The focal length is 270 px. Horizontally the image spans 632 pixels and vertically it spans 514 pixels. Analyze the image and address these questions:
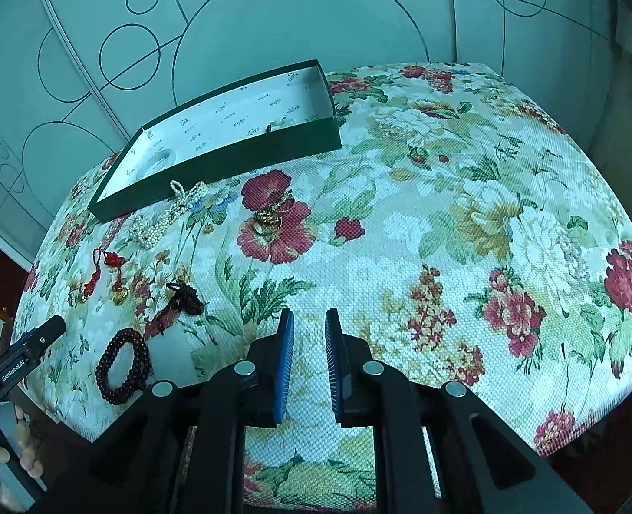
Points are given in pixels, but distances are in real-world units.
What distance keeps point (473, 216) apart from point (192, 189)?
0.843 feet

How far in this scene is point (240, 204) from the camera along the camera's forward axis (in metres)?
0.225

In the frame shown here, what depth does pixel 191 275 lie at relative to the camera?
19.4 cm

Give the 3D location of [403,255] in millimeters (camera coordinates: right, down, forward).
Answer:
(55, -1, 163)

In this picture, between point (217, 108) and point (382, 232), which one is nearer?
point (382, 232)

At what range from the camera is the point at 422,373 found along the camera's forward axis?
124mm

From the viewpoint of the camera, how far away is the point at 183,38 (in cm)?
30.6

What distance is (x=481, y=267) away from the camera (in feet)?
0.478

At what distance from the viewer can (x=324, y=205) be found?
200 mm

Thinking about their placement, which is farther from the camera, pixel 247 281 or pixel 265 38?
pixel 265 38

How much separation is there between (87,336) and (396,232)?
11.77 inches

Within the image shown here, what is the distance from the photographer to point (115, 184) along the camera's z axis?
30.7 centimetres

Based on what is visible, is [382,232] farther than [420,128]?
No

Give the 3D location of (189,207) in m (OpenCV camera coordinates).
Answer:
(-0.124, -0.049, 0.239)

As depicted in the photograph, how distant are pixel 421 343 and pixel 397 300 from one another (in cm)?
2.9

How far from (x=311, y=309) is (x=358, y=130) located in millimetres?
187

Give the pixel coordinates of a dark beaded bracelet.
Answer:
[121, 373]

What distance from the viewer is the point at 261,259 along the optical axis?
7.34 inches
